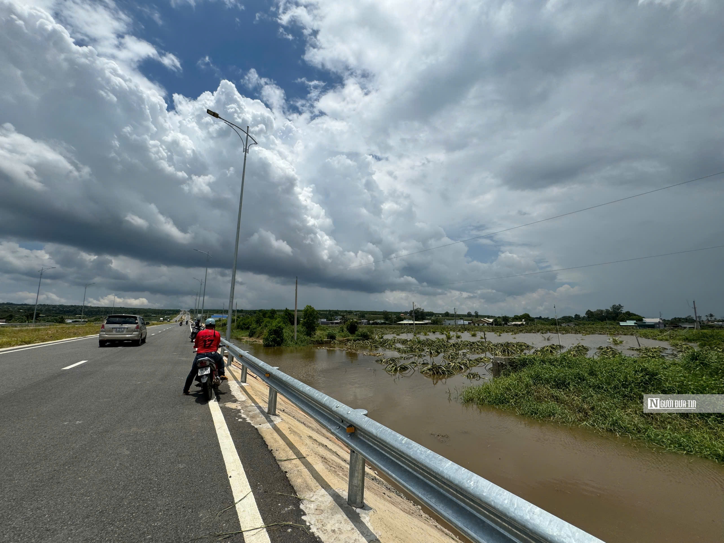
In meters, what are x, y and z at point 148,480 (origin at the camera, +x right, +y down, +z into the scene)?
(-2.25, 2.20, 3.52)

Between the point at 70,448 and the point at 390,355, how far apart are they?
28.0 m

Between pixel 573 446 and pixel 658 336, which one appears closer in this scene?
pixel 573 446

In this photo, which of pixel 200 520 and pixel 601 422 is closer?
pixel 200 520

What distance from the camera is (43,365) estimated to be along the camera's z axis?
33.4 ft

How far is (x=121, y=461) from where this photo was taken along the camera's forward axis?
3934 millimetres

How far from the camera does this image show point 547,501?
627cm

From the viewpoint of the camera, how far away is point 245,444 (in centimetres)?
463

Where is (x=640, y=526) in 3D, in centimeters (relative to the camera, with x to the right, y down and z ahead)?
(458, 419, 551)

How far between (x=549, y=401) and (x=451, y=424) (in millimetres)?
3880

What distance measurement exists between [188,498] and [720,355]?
16879 mm

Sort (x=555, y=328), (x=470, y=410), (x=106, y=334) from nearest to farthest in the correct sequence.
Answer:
(x=470, y=410) → (x=106, y=334) → (x=555, y=328)

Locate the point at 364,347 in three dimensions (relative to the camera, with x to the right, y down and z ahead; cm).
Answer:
(24, 849, 3744)

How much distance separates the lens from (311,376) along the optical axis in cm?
1973

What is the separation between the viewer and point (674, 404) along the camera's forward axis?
10.5 m

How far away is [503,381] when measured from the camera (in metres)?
14.4

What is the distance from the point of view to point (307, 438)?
530cm

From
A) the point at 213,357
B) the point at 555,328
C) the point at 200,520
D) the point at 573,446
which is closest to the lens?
the point at 200,520

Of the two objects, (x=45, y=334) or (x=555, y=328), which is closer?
(x=45, y=334)

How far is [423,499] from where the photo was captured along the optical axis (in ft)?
7.77

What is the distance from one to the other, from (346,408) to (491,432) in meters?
8.31

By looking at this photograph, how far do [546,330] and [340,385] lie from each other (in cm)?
6803

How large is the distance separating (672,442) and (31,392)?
1491cm
